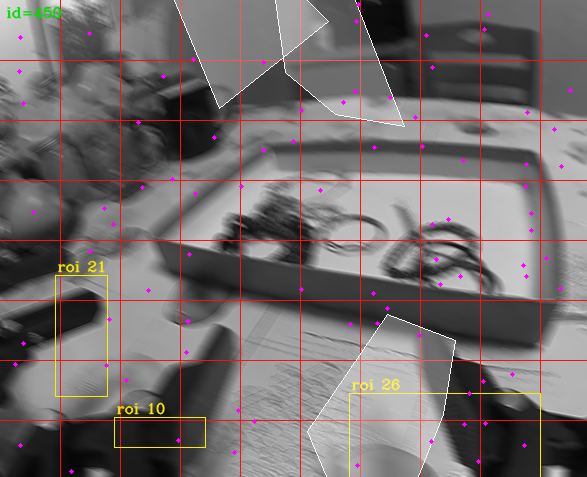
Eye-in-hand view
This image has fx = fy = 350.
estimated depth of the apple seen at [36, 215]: 35.2 cm
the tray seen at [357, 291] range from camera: 18.7 cm
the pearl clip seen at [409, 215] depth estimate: 26.8 cm
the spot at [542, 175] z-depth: 22.4 cm
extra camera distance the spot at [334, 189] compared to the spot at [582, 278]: 16.6 cm
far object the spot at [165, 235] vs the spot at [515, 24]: the spot at [515, 24]
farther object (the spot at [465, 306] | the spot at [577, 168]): the spot at [577, 168]
